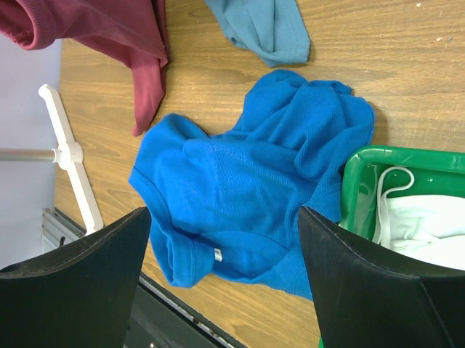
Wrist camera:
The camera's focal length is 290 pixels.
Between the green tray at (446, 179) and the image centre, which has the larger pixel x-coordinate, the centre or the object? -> The object
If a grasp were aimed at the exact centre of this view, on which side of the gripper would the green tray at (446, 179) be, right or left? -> Right
